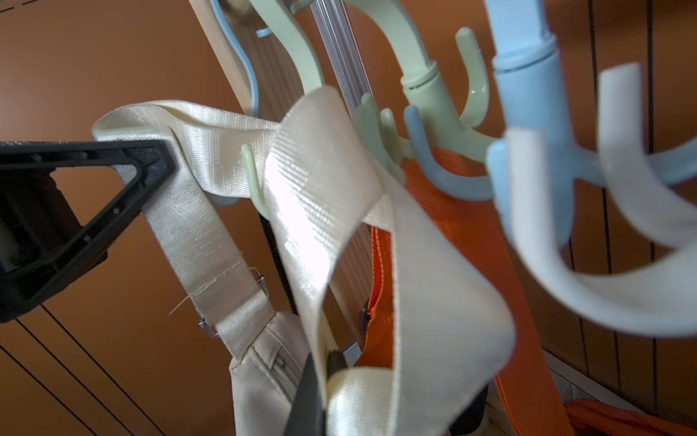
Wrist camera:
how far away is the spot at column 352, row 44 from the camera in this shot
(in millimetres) 529
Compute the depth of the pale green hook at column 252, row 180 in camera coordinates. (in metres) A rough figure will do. 0.13
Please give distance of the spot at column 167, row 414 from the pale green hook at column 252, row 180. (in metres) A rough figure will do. 0.64
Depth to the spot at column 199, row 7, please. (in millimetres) 140
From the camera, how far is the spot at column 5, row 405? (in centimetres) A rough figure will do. 44
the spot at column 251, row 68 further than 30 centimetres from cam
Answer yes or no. no
